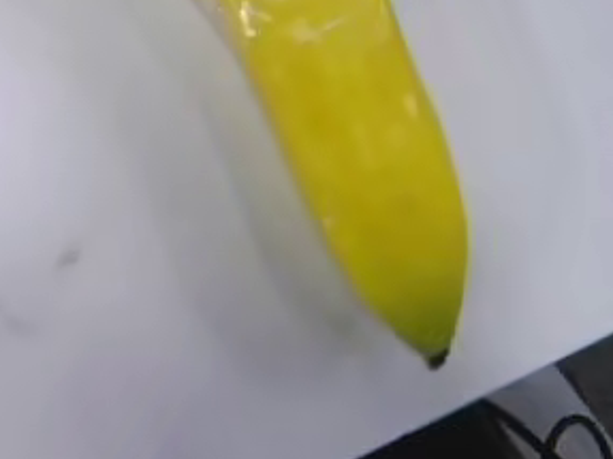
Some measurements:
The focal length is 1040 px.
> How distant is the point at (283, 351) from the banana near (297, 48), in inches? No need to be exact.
distance from the banana near (297, 48) to the point at (283, 351) is roughly 3 inches
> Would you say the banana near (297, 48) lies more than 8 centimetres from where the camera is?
Yes
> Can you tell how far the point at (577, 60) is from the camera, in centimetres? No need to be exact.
The point at (577, 60) lies at roughly 24 centimetres from the camera.
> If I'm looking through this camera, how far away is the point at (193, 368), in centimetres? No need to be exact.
Looking through the camera, the point at (193, 368) is about 23 centimetres away.
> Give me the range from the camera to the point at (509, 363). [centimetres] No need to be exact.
Looking through the camera, the point at (509, 363) is about 25 centimetres away.
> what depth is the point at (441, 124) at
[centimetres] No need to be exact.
In this image, the depth of the point at (441, 124) is roughly 24 centimetres.
